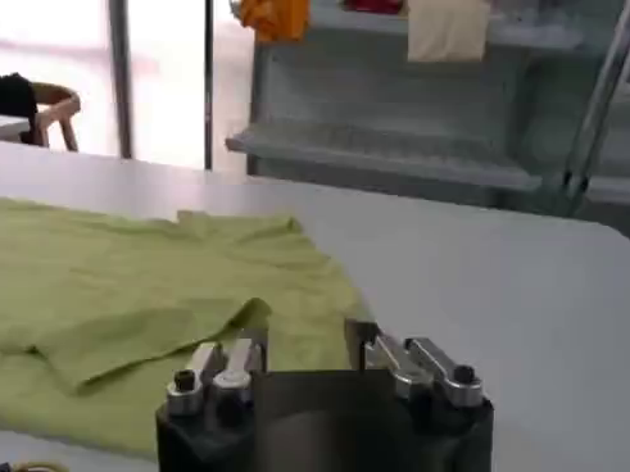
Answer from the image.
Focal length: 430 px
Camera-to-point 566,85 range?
1.37 m
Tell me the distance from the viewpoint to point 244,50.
1.65 m
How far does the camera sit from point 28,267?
0.39 m
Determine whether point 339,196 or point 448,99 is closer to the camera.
point 339,196
